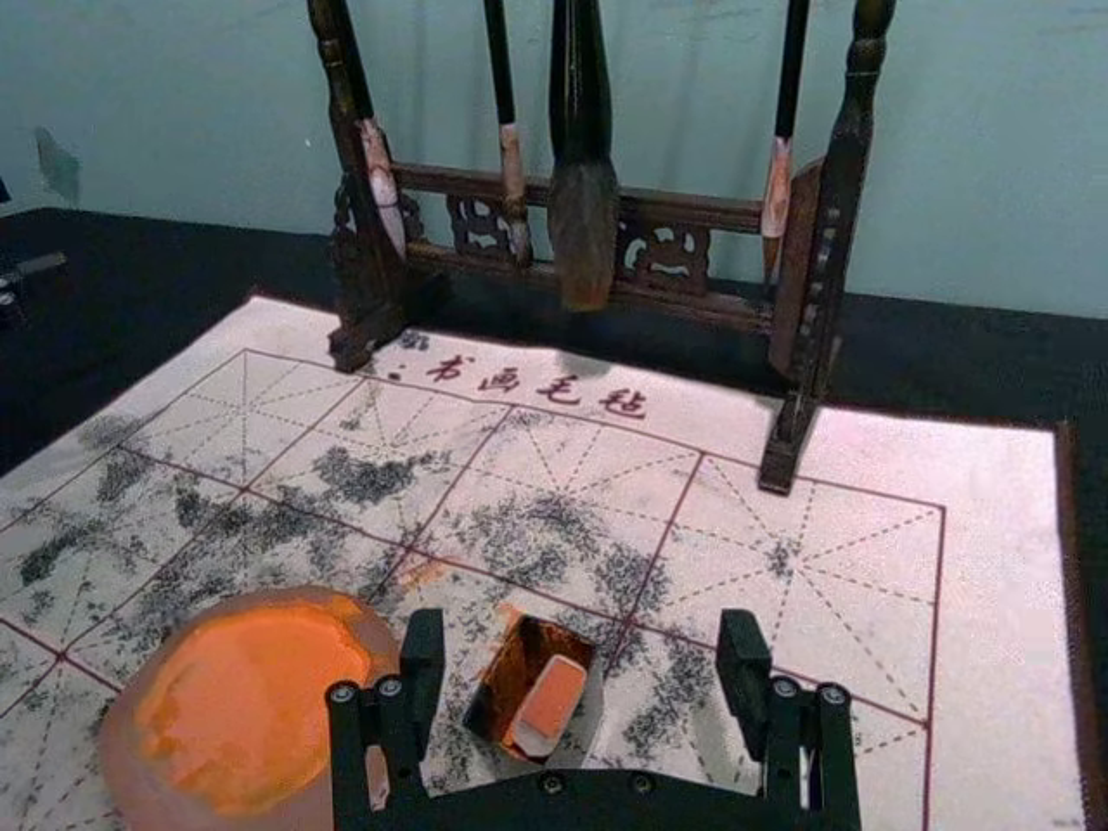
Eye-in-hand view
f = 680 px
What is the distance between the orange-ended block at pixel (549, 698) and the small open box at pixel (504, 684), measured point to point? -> 4.2 cm
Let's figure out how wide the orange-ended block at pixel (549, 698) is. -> 1.2 cm
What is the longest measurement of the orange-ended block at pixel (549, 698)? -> 2.5 cm
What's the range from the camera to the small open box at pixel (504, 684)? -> 20.0 cm
